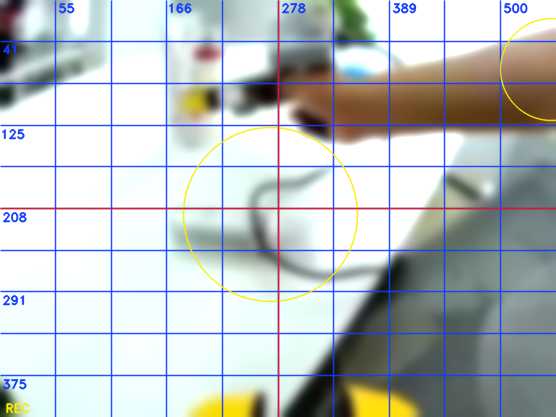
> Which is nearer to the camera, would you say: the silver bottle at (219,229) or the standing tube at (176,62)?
the silver bottle
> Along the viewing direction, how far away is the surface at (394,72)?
about 24.0 centimetres
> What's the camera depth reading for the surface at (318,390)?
about 17.0 centimetres
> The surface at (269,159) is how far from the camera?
about 38.8 centimetres
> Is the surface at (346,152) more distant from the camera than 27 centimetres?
yes
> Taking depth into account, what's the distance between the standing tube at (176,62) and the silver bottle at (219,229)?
about 24.6 centimetres
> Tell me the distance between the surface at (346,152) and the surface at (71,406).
about 45.5 centimetres
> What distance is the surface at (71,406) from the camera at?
about 12.0 centimetres
